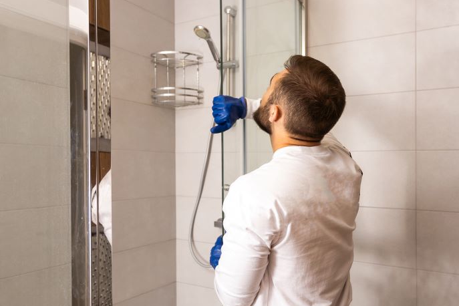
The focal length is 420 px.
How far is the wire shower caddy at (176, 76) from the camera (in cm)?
224.6
